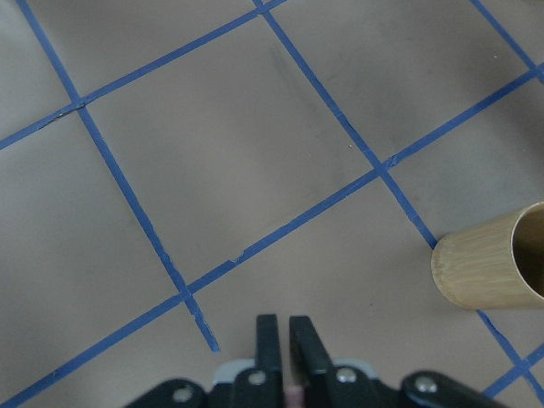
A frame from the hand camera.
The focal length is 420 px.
<question>If I wanted my jaws lined up with the bamboo cup near <487, 266>, how far would I slide sideways (meters)?</question>
<answer>right: 0.177 m</answer>
<question>With 0.1 m more along my pointing direction, would I still be short of the bamboo cup near <487, 266>? Reply YES or NO.</question>
<answer>YES</answer>
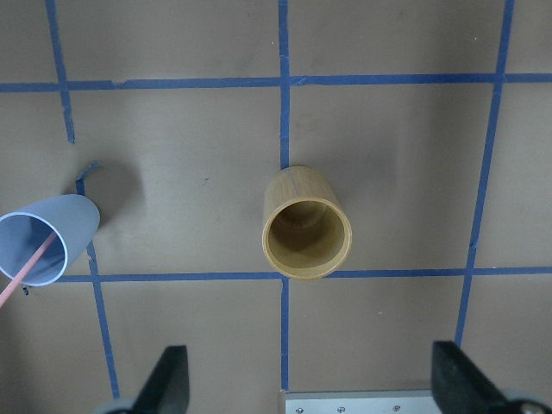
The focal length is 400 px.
<question>If I wanted my jaws lined up with the blue cup near <72, 216>, how far would I slide sideways (meters)?</question>
<answer>left: 0.234 m</answer>
<question>With 0.4 m more along my pointing direction, would I still be short of the blue cup near <72, 216>? Reply YES or NO.</question>
<answer>NO</answer>
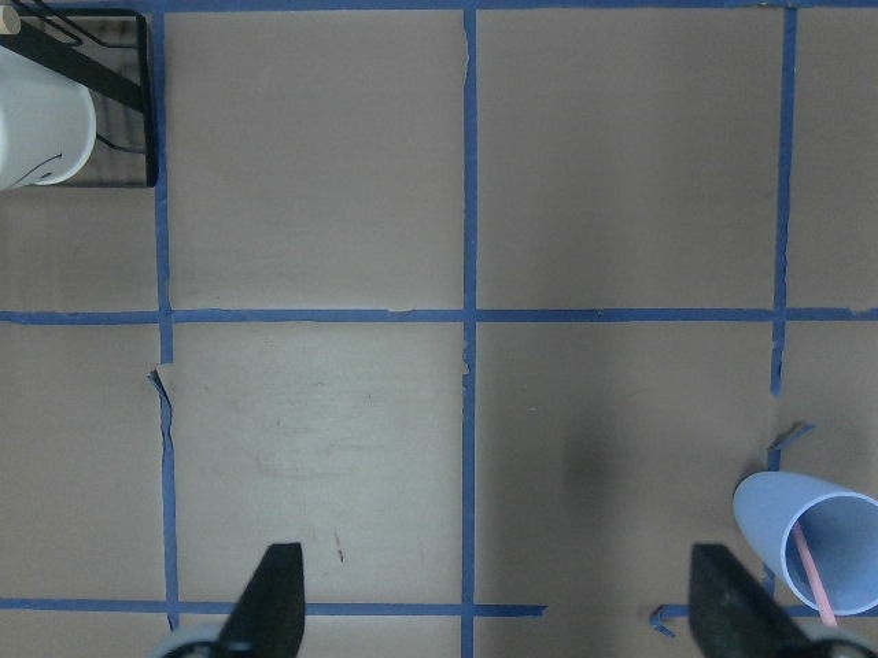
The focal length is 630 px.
<question>If I wanted my jaws lined up with the blue cup near <837, 517>, how far would I slide sideways (meters)?</question>
<answer>right: 0.278 m</answer>
<question>With 0.4 m more along my pointing direction, would I still be short of the blue cup near <837, 517>? Reply YES or NO.</question>
<answer>NO</answer>
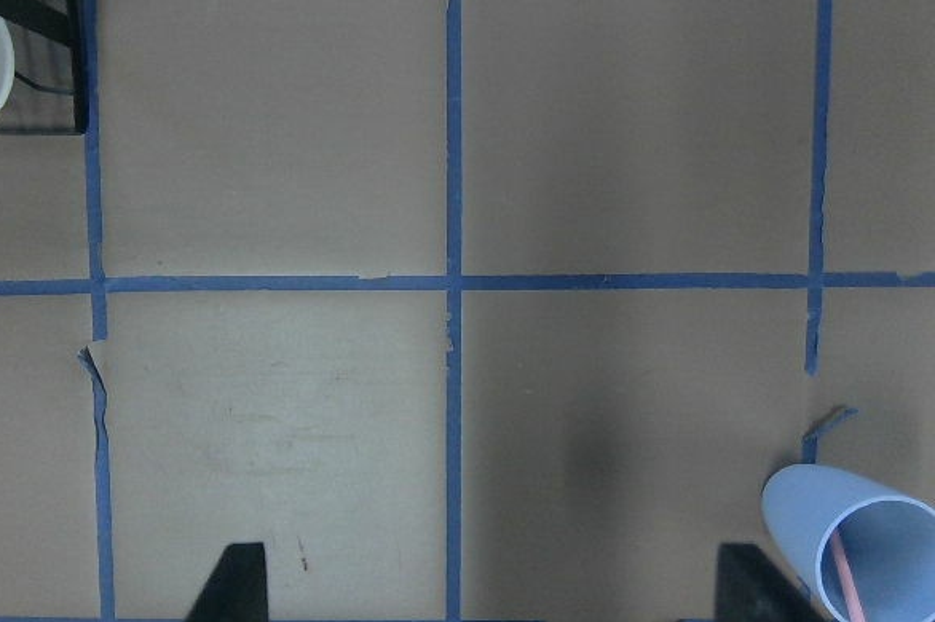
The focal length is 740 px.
<question>If I wanted my jaws lined up with the blue cup near <809, 499>, how far would I slide sideways (meters)?</question>
<answer>right: 0.221 m</answer>
<question>With 0.52 m more along my pointing direction, would I still be short of the blue cup near <809, 499>? Reply YES or NO.</question>
<answer>NO</answer>
